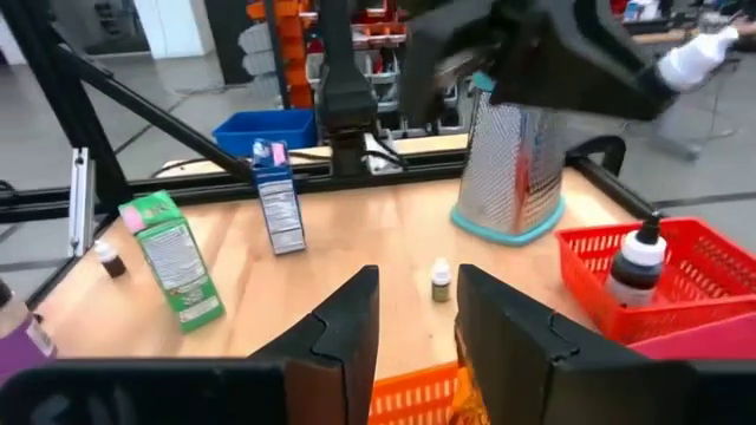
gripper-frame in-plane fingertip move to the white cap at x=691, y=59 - right by 12.5 cm / up by 6.1 cm
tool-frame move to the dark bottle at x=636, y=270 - right by 19.0 cm / down by 9.1 cm / forward by 16.9 cm
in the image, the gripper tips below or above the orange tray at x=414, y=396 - above
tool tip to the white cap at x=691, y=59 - 16.2 cm
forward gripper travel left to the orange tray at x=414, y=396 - 10.3 cm
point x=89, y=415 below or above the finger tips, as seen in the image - below
